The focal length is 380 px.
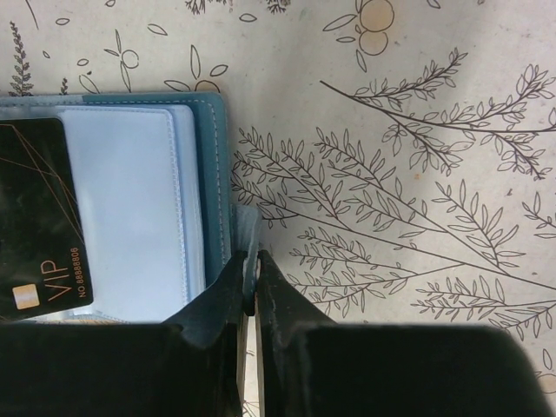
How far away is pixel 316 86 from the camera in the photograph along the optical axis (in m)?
0.13

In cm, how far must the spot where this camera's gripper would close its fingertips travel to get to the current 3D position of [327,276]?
3.1

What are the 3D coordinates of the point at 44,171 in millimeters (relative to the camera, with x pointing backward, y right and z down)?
(-139, -90, -14)

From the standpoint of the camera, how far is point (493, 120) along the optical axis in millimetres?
122

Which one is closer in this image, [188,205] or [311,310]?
[311,310]

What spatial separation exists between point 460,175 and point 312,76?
0.06m

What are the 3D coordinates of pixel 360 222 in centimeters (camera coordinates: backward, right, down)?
(-14.0, 3.0, 0.5)

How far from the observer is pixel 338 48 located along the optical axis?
0.402 ft

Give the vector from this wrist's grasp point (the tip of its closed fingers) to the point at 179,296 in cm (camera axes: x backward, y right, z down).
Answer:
(-0.1, -3.0, 1.6)

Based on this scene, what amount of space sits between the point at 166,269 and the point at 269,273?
5.3cm

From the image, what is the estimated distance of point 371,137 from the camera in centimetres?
13.0

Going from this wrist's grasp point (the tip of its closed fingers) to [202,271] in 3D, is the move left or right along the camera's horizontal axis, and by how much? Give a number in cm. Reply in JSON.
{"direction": "left", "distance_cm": 1.9}

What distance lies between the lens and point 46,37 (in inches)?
5.38

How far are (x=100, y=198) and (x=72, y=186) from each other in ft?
0.04

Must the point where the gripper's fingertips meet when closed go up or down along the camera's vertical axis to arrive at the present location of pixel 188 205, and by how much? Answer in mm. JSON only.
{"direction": "up", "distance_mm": 21}

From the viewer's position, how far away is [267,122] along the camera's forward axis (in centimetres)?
13.4

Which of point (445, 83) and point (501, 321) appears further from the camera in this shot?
point (501, 321)

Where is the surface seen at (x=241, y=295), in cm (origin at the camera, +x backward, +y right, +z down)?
(-10.0, -1.0, 2.3)

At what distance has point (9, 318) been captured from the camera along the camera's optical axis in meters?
0.15

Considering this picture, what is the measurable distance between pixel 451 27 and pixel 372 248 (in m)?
0.08

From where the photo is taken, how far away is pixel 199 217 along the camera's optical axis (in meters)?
0.14

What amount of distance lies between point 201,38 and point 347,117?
57 mm

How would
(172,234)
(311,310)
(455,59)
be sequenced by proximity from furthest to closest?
(172,234)
(455,59)
(311,310)

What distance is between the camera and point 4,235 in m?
0.14

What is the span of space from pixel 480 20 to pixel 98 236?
0.504 ft

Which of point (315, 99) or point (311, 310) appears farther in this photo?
point (315, 99)

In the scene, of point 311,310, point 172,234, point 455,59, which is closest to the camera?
point 311,310
